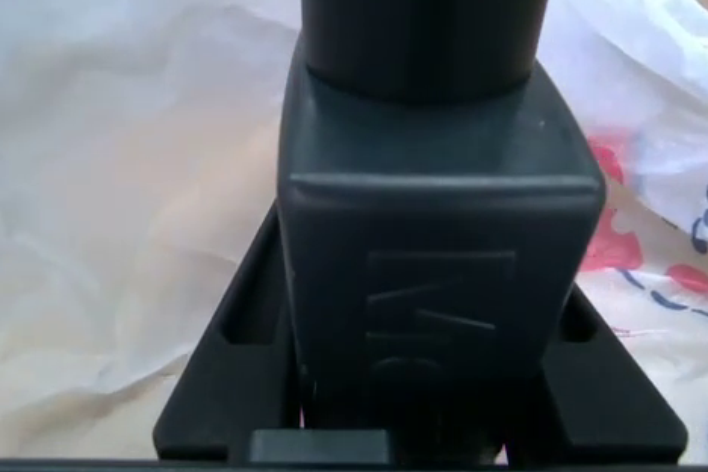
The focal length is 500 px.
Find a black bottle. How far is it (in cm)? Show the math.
Location: (442, 186)
Edge pixels: (279, 168), (598, 168)
Apparent span = 598 - 279 = 319 px
Actual span ~ 3.5 cm
Depth = focal length * actual span / apparent span = 500 * 3.5 / 319 = 5.5 cm
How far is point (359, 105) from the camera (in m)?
0.06
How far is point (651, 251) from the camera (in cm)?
18.0
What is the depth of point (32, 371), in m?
0.12
